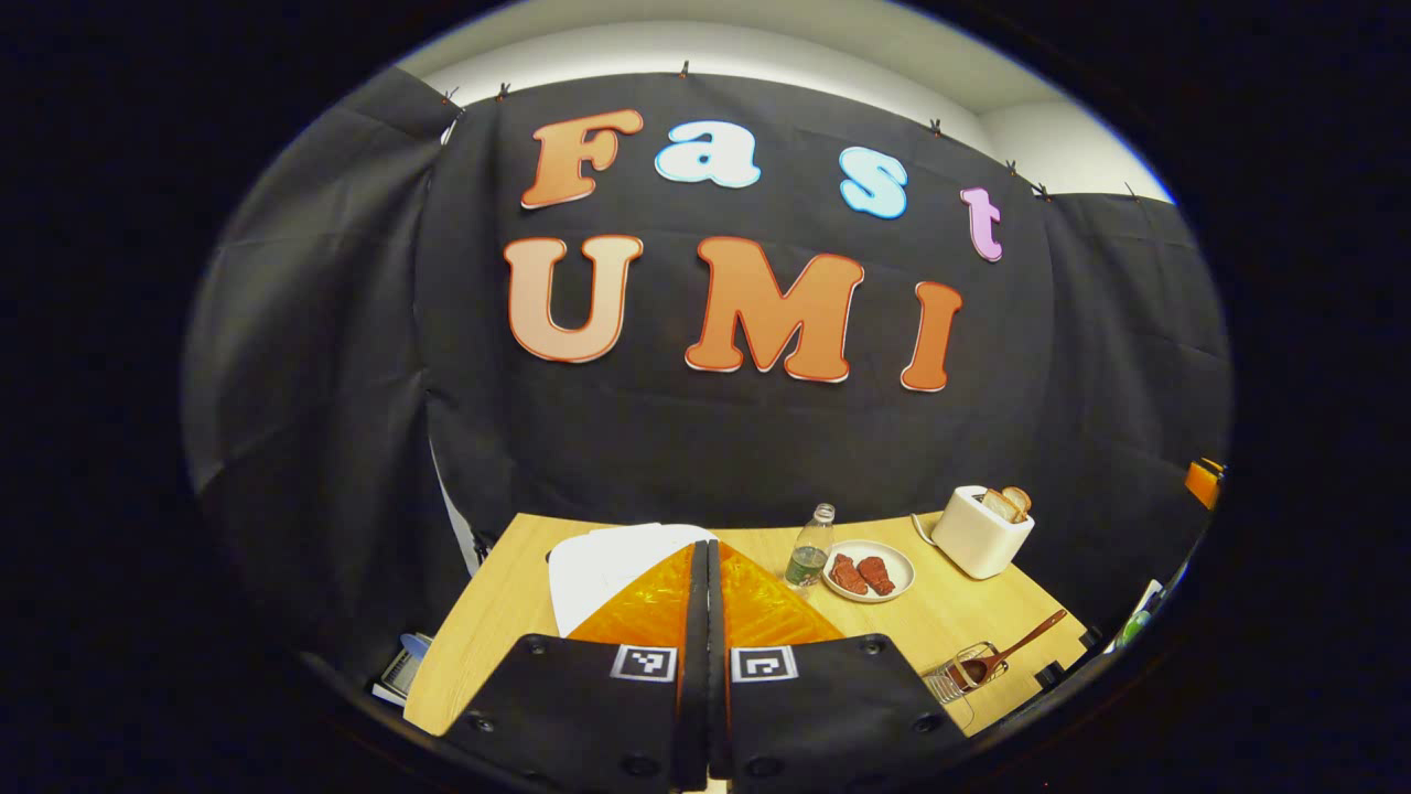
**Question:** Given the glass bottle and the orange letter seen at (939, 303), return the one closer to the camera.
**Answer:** glass bottle

